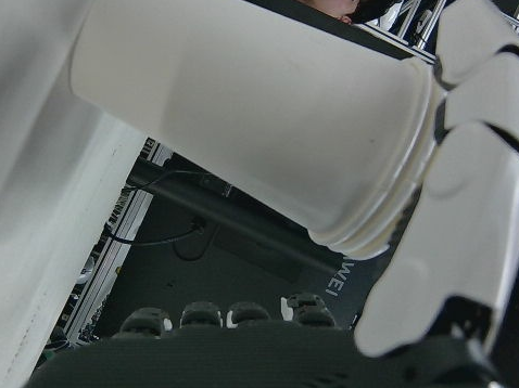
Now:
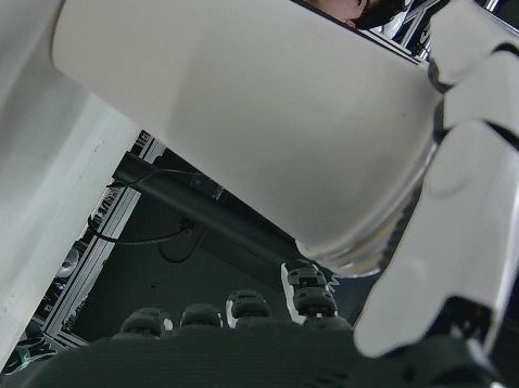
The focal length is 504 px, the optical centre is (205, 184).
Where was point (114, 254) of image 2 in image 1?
[130, 255]
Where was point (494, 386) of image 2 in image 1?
on the gripper
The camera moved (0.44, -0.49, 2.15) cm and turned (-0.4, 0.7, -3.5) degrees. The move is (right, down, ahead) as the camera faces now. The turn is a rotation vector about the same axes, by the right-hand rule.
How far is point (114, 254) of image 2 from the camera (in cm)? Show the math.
Same point in image 1: (130, 255)
Lens distortion: small
Without the rotation = (130, 255) rotated by (0.4, -0.7, 3.5) degrees = (120, 247)
Shift in y = 247 - 254 = -7 px, too small to triangulate
Estimated depth ≈ 66.8 cm
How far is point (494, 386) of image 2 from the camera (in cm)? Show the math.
Same point in image 1: it moves with the camera, so can't triangulate
Estimated depth ≈ 6.7 cm
